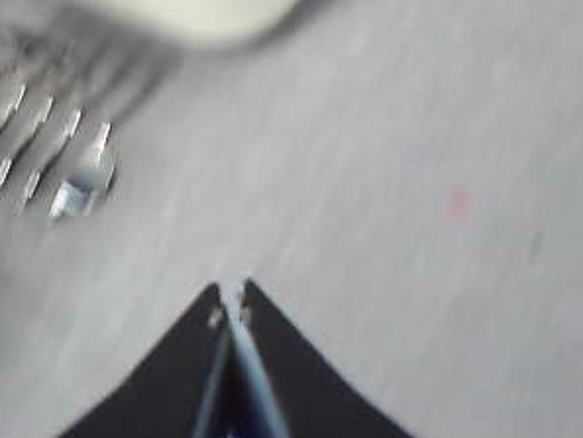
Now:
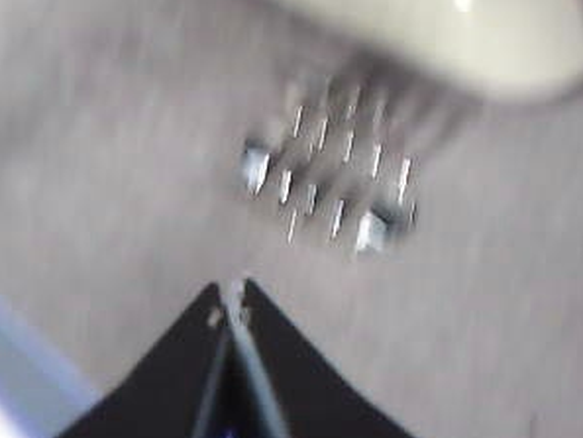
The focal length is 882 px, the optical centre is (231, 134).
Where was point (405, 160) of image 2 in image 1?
[104, 121]
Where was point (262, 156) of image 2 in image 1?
out of view
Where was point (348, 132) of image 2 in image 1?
[47, 96]
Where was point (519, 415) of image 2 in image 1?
hidden
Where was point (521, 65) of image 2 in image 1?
[211, 11]
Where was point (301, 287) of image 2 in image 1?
out of view
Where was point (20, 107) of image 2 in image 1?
out of view
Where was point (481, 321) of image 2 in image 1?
[180, 273]
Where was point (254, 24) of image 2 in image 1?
out of view
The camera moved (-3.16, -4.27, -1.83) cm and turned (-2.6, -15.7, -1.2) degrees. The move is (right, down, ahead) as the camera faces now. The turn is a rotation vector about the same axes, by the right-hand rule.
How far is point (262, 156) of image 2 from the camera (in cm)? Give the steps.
Match in image 1: out of view, so can't triangulate
Depth ≈ 51.2 cm
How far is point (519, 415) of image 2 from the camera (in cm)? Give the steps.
Match in image 1: hidden, so can't triangulate
Depth ≈ 39.9 cm
